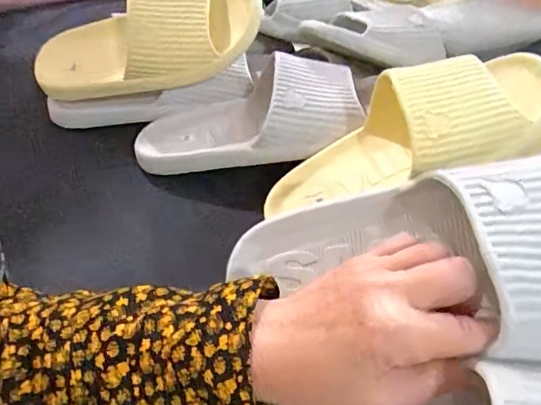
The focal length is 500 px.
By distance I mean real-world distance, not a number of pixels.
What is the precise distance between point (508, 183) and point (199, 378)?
7.45 inches

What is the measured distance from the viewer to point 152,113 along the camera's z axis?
0.550m

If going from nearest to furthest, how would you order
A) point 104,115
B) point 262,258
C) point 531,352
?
point 531,352
point 262,258
point 104,115

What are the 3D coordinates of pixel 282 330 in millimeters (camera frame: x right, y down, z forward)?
(6, 65, 252)

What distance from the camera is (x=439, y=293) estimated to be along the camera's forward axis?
0.780 ft

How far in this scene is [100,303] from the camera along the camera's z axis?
299mm

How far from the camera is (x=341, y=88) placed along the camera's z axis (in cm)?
49.5

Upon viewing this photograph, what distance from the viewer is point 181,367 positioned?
0.261 metres

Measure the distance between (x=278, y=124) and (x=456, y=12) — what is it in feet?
1.764

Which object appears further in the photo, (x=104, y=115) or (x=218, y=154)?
(x=104, y=115)

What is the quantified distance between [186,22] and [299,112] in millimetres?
167

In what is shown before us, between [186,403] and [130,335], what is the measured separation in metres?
0.049

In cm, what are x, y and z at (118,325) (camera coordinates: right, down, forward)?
(-8.6, 7.0, 28.4)

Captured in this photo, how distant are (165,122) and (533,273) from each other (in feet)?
1.366

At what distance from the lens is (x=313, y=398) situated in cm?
24.4

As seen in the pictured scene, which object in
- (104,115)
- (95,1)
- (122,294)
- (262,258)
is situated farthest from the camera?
(95,1)

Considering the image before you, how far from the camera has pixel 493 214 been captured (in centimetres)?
24.6

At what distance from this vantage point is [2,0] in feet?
2.786

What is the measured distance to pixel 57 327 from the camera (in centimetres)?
29.3

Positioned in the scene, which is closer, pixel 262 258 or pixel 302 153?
pixel 262 258

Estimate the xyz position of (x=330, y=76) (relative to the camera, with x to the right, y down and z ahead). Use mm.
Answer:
(61, -128, 506)

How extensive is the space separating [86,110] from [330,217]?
36.4 centimetres
